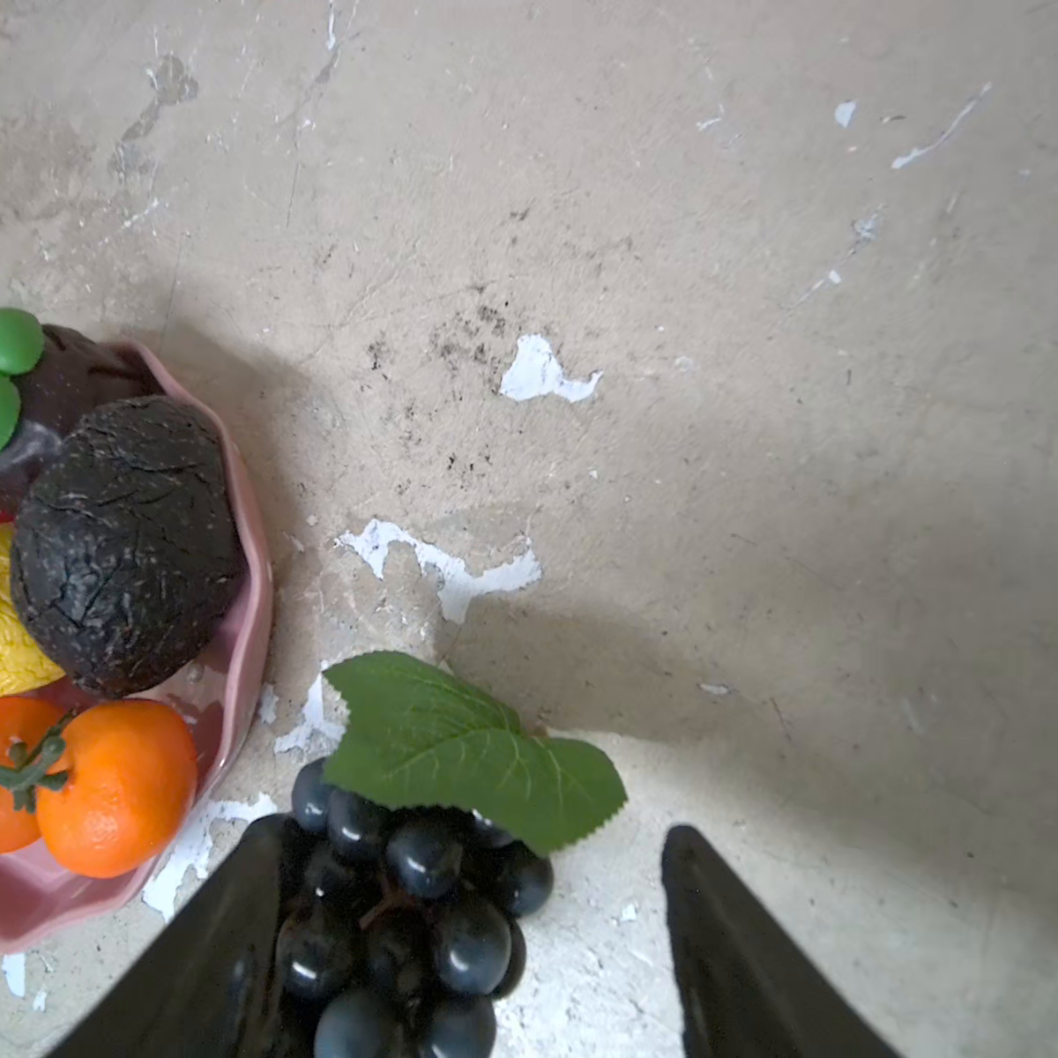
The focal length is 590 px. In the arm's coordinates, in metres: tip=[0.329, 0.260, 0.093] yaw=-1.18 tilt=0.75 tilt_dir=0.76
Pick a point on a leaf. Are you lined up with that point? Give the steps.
Leaf: at (433, 743)
Going straight down, the gripper lands at: (499, 836)
Gap right in the picture ≈ -0.019 m
Gap up in the picture ≈ 0.014 m
Picture right, in the arm's axes = (cos(yaw), sin(yaw)) = (cos(-1.18), sin(-1.18)) = (0.381, -0.925)
Picture up, in the arm's axes = (-sin(yaw), cos(yaw)) = (0.925, 0.381)
Move = gap right · picture right + gap up · picture up = -0.019 · (0.381, -0.925) + 0.014 · (0.925, 0.381) = (0.006, 0.023) m
Goal = tip + move = (0.329, 0.260) + (0.006, 0.023) = (0.335, 0.283) m
Distance to move = √(0.006² + 0.023²) = 0.024 m
Lined up (within 0.02 m)? 0.024 ≥ 0.02, so no
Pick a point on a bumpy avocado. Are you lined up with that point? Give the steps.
Bumpy avocado: at (127, 553)
Going straight down, the gripper lands at: (499, 836)
Gap right in the picture ≈ -0.098 m
Gap up in the picture ≈ 0.057 m
Picture right, in the arm's axes = (cos(yaw), sin(yaw)) = (cos(-1.18), sin(-1.18)) = (0.381, -0.925)
Picture up, in the arm's axes = (-sin(yaw), cos(yaw)) = (0.925, 0.381)
Move = gap right · picture right + gap up · picture up = -0.098 · (0.381, -0.925) + 0.057 · (0.925, 0.381) = (0.015, 0.112) m
Goal = tip + move = (0.329, 0.260) + (0.015, 0.112) = (0.344, 0.372) m
Distance to move = √(0.015² + 0.112²) = 0.113 m
Lined up (within 0.02 m)? 0.113 ≥ 0.02, so no
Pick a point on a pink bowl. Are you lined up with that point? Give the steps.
Pink bowl: at (16, 894)
Going straight down, the gripper lands at: (499, 836)
Gap right in the picture ≈ -0.185 m
Gap up in the picture ≈ -0.042 m
Picture right, in the arm's axes = (cos(yaw), sin(yaw)) = (cos(-1.18), sin(-1.18)) = (0.381, -0.925)
Picture up, in the arm's axes = (-sin(yaw), cos(yaw)) = (0.925, 0.381)
Move = gap right · picture right + gap up · picture up = -0.185 · (0.381, -0.925) + (-0.042) · (0.925, 0.381) = (-0.109, 0.155) m
Goal = tip + move = (0.329, 0.260) + (-0.109, 0.155) = (0.220, 0.415) m
Distance to move = √((-0.109)² + 0.155²) = 0.189 m
Lined up (within 0.02 m)? 0.189 ≥ 0.02, so no
